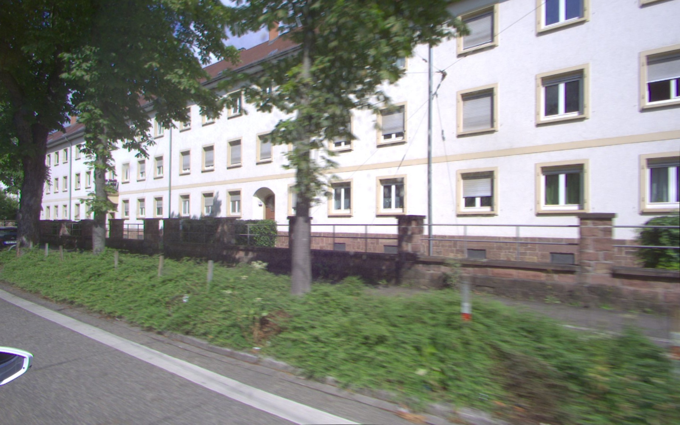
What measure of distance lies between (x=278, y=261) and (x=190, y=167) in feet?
54.5

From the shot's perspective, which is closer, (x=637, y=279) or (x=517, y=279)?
(x=637, y=279)

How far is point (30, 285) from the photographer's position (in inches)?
323

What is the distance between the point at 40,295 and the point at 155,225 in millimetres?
8350

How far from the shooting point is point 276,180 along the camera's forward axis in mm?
19334

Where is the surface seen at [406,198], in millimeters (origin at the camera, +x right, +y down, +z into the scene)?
(2803, -858, 14786)

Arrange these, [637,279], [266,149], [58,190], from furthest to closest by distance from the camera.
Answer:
[58,190]
[266,149]
[637,279]

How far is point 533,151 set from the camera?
39.5 ft

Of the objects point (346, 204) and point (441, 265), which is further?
point (346, 204)

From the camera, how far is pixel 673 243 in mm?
5937

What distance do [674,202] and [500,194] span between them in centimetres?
466

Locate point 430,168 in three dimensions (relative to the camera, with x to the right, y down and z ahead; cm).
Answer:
(366, -196, 1408)

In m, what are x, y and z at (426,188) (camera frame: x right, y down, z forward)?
(3.55, -1.21, 14.32)

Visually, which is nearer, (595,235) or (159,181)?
(595,235)

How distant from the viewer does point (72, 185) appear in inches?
1468

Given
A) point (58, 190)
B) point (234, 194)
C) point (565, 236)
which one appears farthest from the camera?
point (58, 190)

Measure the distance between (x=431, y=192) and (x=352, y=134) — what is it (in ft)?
31.3

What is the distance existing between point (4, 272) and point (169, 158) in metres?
17.3

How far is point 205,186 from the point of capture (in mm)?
23246

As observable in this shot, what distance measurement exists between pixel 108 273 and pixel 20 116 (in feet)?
26.1

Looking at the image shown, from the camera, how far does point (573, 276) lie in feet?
20.7

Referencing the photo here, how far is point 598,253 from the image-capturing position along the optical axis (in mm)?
6126

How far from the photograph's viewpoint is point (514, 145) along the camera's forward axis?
40.8 feet
